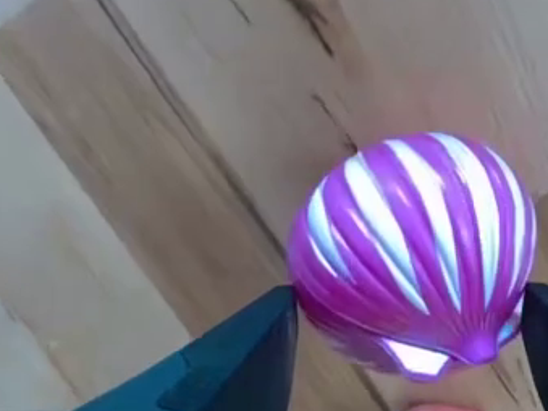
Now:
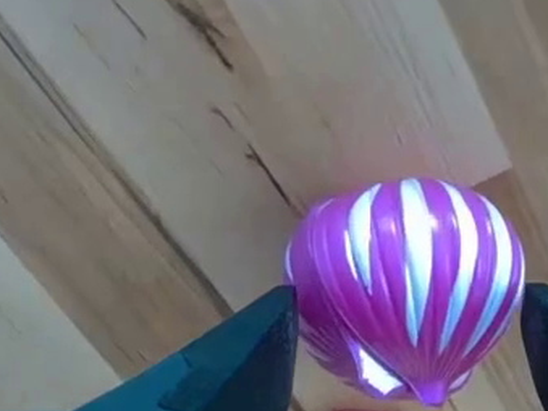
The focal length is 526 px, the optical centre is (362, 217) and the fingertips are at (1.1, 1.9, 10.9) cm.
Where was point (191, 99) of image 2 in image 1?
[291, 84]
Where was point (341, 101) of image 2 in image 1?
[442, 88]
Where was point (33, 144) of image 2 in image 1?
[137, 128]
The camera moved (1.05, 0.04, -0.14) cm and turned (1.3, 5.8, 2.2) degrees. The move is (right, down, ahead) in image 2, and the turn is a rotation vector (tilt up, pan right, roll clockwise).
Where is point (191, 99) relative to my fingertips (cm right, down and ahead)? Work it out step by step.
Match in image 1: (291, 84)
Lens distortion: small
Corrected for the turn = (291, 84) rotated by (-1.3, -5.8, -2.2) degrees = (231, 98)
Shift in x = 231 − 191 = 40 px
Pixels from centre = 231 − 362 = -131 px
Depth = (focal length × move right − pixels from centre × move ahead) ÷ shift = (526 × 1.05 − (-131) × (-0.14)) ÷ 40 = (552.3 − 18.34) ÷ 40 = 533.96 ÷ 40 = 13.3 cm
Right of the camera = (x − centre x) × depth ÷ focal length = (191 − 362) × 13.3 ÷ 526 = -4.3 cm
Down from the camera = (y − centre y) × depth ÷ focal length = (99 − 217) × 13.3 ÷ 526 = -3.0 cm
From the fingertips = (right, down, depth) − fingertips = (-4.3, -3.0, 13.3) − (1.1, 1.9, 10.9) = (-5.4, -4.9, 2.4) cm
Would the fingertips close on that exact spot? no
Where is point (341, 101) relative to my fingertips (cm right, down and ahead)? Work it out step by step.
Match in image 1: (442, 88)
Lens distortion: small
Corrected for the turn = (442, 88) rotated by (-1.3, -5.8, -2.2) degrees = (383, 100)
Shift in x = 383 − 341 = 42 px
Pixels from centre = 383 − 362 = 21 px
Depth = (focal length × move right − pixels from centre × move ahead) ÷ shift = (526 × 1.05 − 21 × (-0.14)) ÷ 42 = (552.3 − (-2.94)) ÷ 42 = 555.24 ÷ 42 = 13.2 cm
Right of the camera = (x − centre x) × depth ÷ focal length = (341 − 362) × 13.2 ÷ 526 = -0.5 cm
Down from the camera = (y − centre y) × depth ÷ focal length = (101 − 217) × 13.2 ÷ 526 = -2.9 cm
From the fingertips = (right, down, depth) − fingertips = (-0.5, -2.9, 13.2) − (1.1, 1.9, 10.9) = (-1.6, -4.8, 2.3) cm
Would the fingertips close on that exact spot? no
